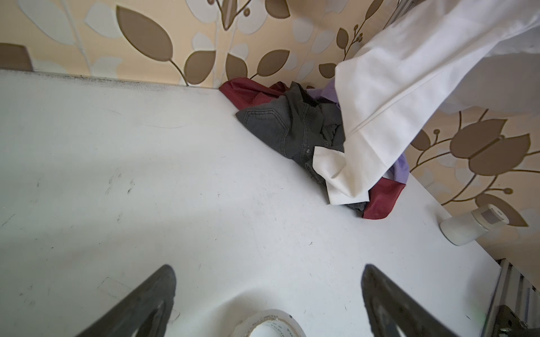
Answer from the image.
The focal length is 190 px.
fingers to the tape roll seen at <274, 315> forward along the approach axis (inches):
2.2
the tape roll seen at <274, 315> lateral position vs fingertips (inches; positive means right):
+0.3
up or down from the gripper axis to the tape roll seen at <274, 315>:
down
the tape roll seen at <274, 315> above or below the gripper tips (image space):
below
